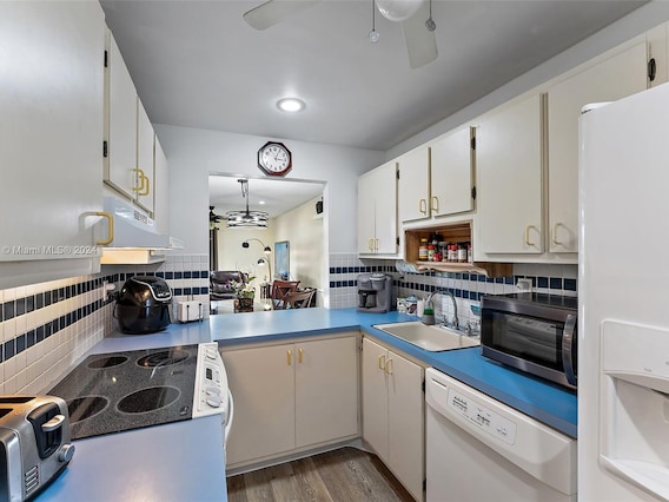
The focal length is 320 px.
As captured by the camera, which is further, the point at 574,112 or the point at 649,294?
the point at 574,112

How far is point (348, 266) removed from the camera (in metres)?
2.87

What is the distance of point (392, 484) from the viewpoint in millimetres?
1904

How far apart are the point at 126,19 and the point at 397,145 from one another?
82.2 inches

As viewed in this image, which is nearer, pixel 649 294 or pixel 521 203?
pixel 649 294

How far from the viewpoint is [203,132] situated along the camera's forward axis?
240 cm

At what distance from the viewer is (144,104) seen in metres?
1.98

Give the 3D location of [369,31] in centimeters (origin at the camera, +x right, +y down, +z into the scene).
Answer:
(15, -94, 139)

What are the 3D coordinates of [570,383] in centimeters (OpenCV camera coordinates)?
(82, 46, 115)

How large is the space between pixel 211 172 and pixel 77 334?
141 cm

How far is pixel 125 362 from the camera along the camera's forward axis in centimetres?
144

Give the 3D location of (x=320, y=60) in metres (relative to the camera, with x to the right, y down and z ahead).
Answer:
(-0.07, -0.94, 1.59)

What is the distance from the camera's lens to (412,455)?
1.69 metres

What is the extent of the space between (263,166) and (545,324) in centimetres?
211

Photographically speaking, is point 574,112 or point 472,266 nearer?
point 574,112

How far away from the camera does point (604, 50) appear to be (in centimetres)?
141

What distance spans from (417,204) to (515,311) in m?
0.93

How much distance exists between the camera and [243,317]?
2.46 metres

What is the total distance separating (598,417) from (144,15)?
1.97 m

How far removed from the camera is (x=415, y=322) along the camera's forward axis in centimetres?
227

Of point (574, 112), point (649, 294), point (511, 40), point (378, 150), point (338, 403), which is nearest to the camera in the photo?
point (649, 294)

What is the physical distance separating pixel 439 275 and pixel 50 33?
2.25 meters

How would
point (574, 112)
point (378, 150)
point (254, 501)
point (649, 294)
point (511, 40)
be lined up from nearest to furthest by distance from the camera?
point (649, 294) → point (574, 112) → point (511, 40) → point (254, 501) → point (378, 150)
